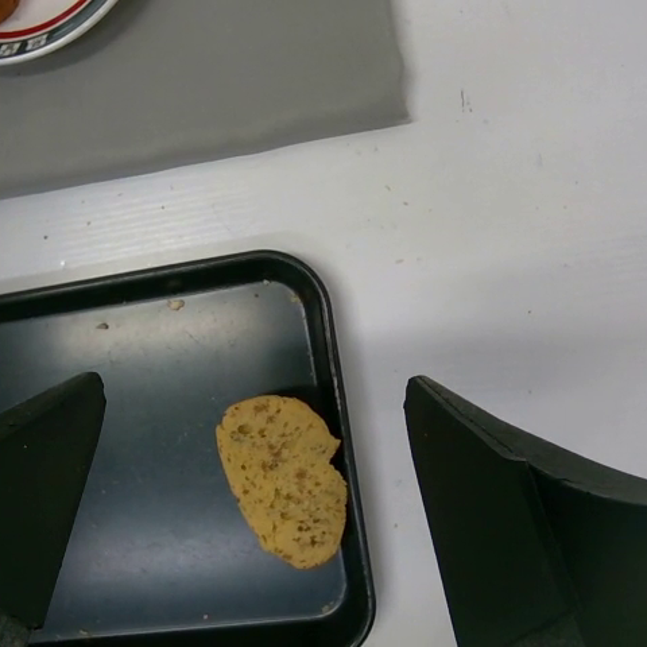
Please say if the plate seen at x=42, y=26 is on the left or right of the tool. Tell me briefly.
Aligning the TCP with the plate seen at x=42, y=26 requires a shift to the left.

Moving forward 5 inches along where it's aimed, does the hand stay short of the plate seen at x=42, y=26? Yes or no?
yes

